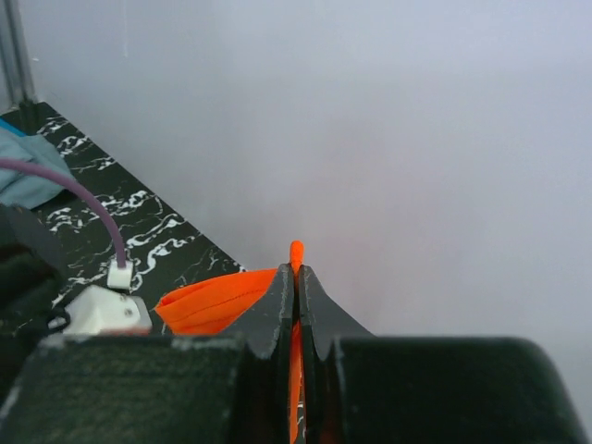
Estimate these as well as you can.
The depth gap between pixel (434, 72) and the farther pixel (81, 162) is 32cm.
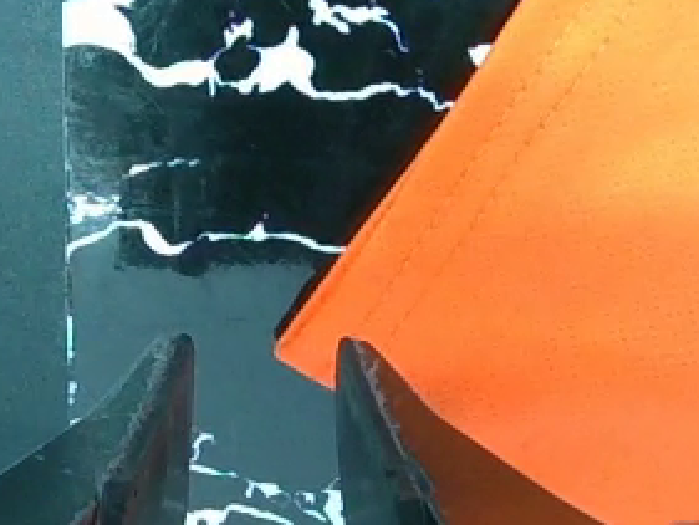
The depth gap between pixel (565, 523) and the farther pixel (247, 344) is 9cm.
